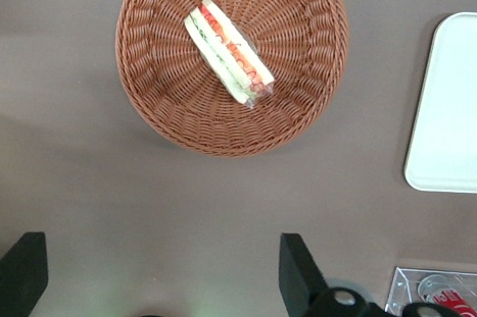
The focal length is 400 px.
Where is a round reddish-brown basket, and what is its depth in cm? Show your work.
Location: (162, 106)
Endpoints: (115, 40), (347, 40)
Size in the image = 347 - 115 = 232 px
Real size ≈ 29.1 cm
Depth = focal length · real size / size in the image = 400 · 29.1 / 232 = 50.2 cm
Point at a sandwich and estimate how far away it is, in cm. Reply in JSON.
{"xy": [229, 52], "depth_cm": 46.6}
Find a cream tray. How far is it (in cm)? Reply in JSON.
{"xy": [473, 102], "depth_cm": 56.7}
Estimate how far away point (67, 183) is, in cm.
62.6
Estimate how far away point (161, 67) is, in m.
0.56
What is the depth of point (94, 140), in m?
0.60
